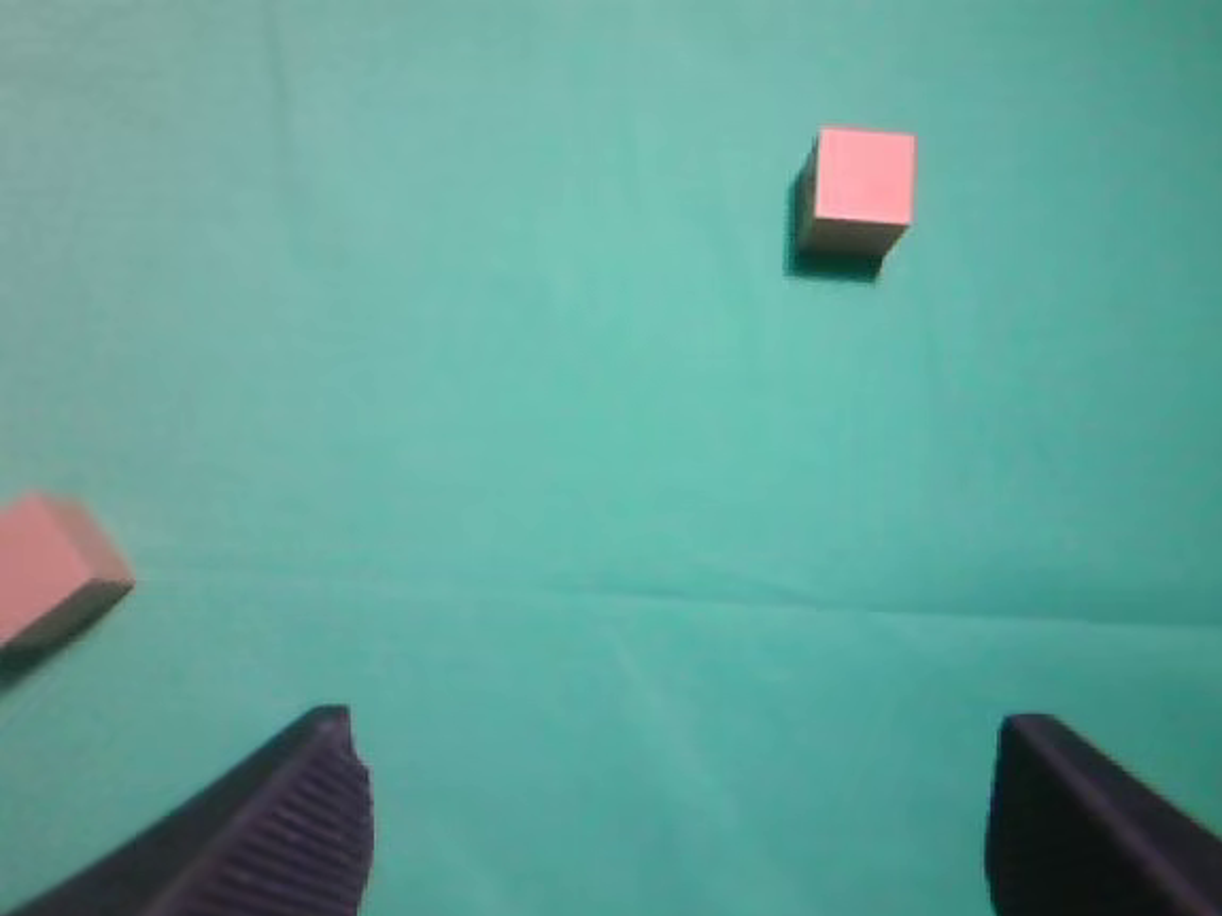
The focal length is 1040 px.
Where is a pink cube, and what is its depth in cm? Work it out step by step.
Position in the image: (64, 572)
Edges: (66, 500), (66, 636)
Apparent span = 636 - 500 = 136 px
Real span ~ 4.1 cm
Depth = focal length * real span / apparent span = 1040 * 4.1 / 136 = 31.4 cm
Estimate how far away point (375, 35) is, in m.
0.353
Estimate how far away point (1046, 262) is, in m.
0.365
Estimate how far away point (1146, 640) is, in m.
0.345
